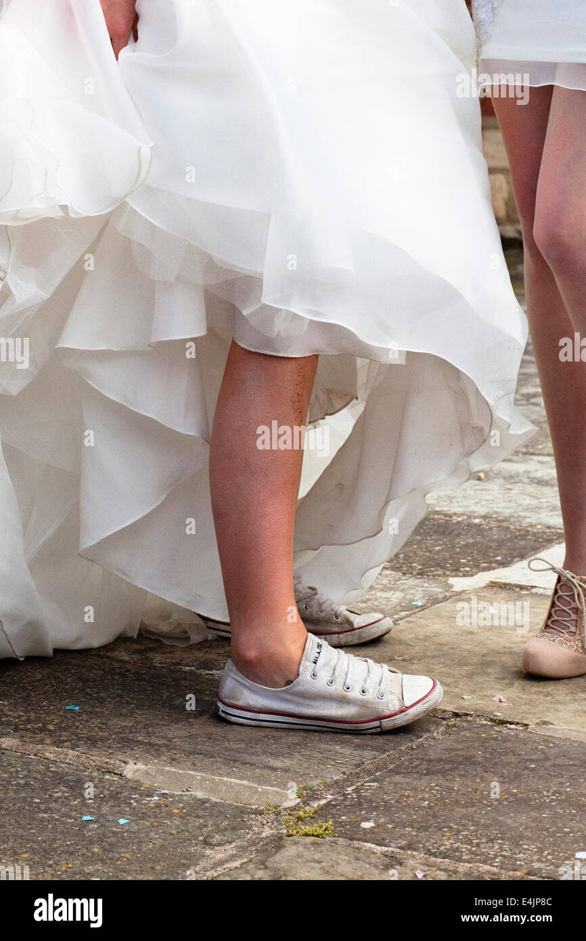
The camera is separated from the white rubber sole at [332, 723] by one hundred ninety-eight centimetres.
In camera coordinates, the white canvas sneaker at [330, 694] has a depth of one hundred ninety-seven centimetres.
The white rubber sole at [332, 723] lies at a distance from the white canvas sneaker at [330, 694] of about four centimetres.
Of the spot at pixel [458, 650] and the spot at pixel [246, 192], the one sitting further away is the spot at pixel [458, 650].
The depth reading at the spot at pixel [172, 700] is two hundred seven centimetres.
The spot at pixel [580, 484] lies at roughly two hundred twenty-four centimetres from the camera.
